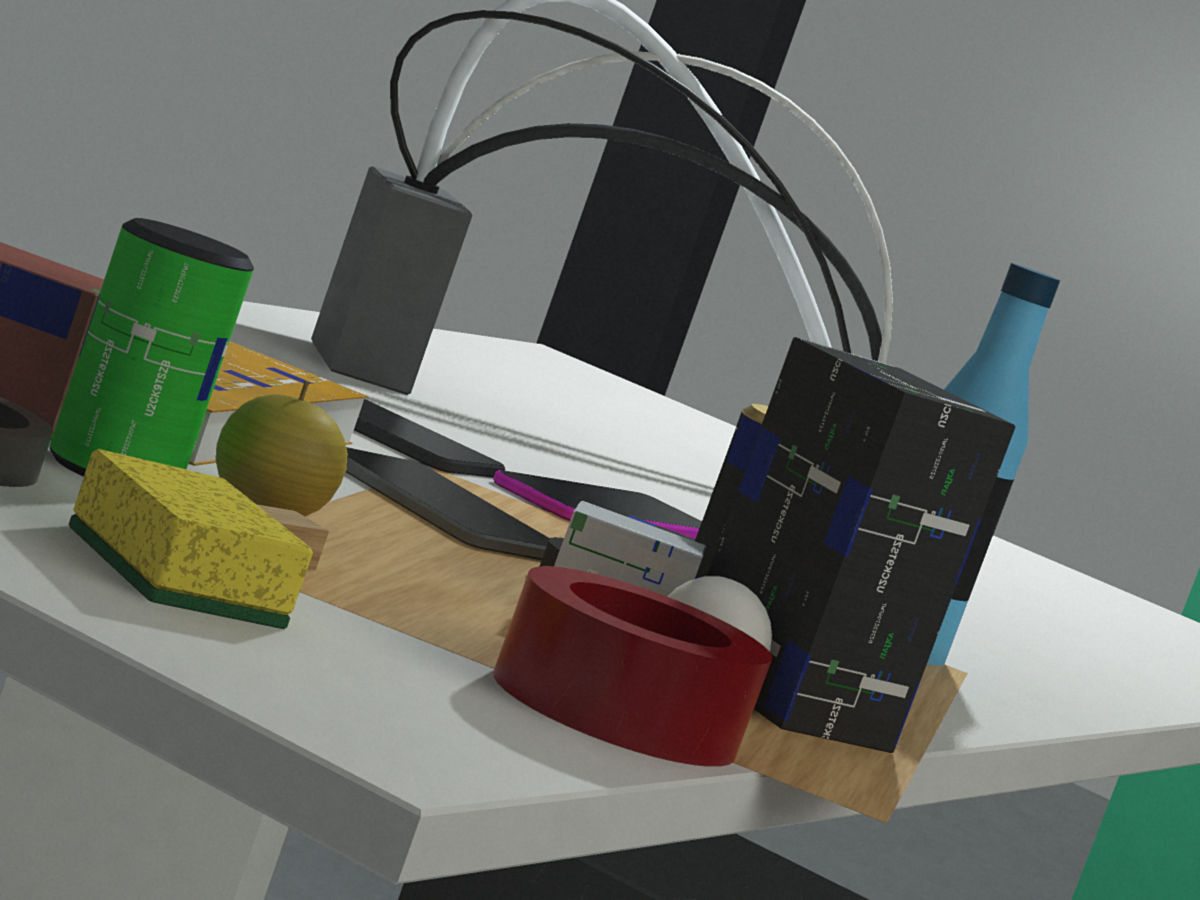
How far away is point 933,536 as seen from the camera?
1.477 m

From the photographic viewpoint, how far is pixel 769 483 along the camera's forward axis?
59.96 inches

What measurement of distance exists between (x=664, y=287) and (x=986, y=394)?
2.720m

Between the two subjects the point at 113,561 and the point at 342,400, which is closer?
the point at 113,561

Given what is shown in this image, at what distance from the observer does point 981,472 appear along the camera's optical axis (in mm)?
1479

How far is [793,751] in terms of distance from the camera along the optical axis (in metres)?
1.432

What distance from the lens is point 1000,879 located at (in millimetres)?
5147

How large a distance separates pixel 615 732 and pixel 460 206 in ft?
2.727

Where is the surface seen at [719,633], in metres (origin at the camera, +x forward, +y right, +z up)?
(1.391, 0.054, -0.082)

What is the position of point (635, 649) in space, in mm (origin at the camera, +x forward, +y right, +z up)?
(1316, 15, -85)

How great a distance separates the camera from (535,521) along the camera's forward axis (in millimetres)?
1792

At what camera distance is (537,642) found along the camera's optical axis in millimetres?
1337

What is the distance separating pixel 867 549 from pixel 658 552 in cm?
11.3

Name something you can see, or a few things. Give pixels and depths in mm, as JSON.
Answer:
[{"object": "can", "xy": [152, 347], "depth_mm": 1467}, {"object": "sponge", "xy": [189, 540], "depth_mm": 1285}]

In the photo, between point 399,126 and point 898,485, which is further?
point 399,126

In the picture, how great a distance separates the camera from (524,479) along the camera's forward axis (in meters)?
1.872

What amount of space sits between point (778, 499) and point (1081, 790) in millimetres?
4729
